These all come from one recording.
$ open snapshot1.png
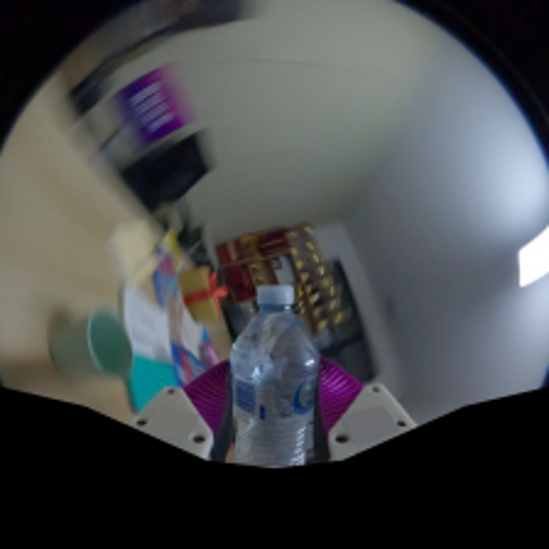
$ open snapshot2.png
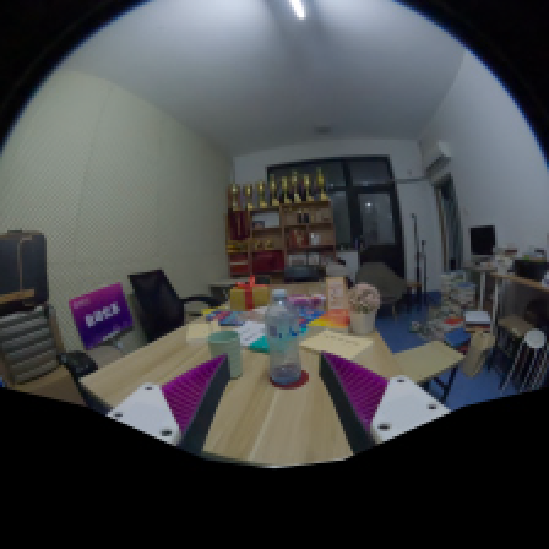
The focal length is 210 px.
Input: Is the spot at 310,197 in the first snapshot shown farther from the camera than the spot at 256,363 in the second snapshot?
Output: Yes
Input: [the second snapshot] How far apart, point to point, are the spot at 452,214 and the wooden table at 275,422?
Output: About 4.2 m
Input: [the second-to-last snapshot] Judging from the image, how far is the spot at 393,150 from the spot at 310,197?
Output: About 1.4 m
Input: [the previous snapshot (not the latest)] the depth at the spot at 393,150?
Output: About 2.0 m
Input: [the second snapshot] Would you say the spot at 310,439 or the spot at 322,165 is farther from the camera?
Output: The spot at 322,165
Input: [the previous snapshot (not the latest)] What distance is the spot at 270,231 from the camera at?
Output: About 3.6 m
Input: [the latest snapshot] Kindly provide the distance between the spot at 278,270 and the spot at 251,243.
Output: About 0.7 m
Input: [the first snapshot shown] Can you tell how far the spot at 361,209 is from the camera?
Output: About 3.2 m
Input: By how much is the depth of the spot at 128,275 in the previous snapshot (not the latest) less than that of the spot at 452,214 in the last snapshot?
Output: 2.3 m
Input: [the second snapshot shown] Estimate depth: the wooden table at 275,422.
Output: About 0.3 m
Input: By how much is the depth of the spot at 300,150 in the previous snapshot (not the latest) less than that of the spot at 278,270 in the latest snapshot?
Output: 1.6 m
